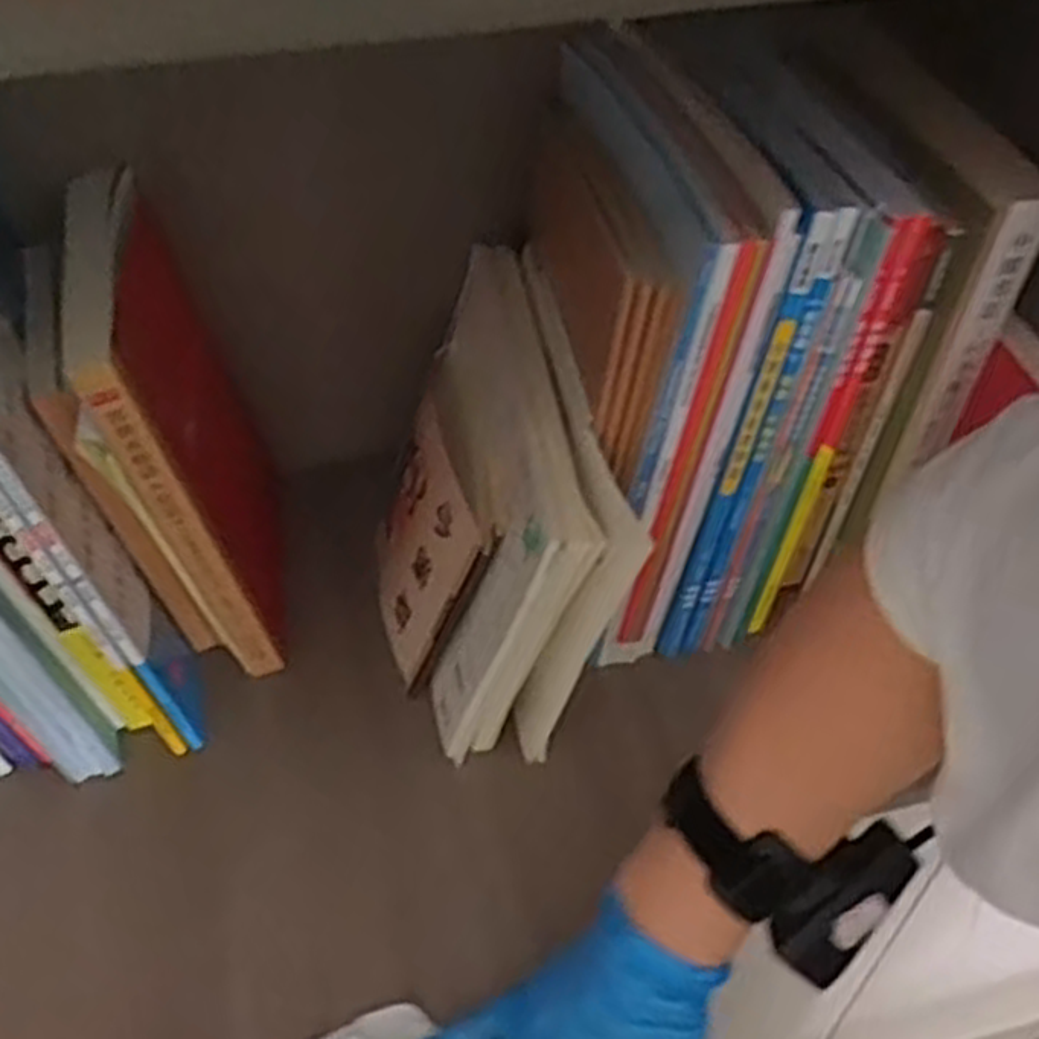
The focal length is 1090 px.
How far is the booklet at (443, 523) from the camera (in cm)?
62.3
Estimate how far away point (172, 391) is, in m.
0.58
